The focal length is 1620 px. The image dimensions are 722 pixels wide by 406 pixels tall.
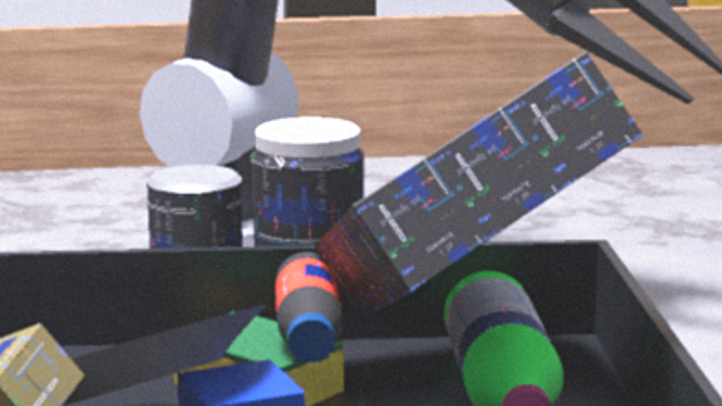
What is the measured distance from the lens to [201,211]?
123.7 centimetres

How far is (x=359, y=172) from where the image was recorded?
47.88 inches

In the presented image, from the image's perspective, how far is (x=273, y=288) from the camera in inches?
47.23

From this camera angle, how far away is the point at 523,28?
1.780m

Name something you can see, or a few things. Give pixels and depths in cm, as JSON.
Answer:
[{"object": "plate", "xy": [158, 355], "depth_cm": 92.1}]

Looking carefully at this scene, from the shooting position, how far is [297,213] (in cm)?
119.9
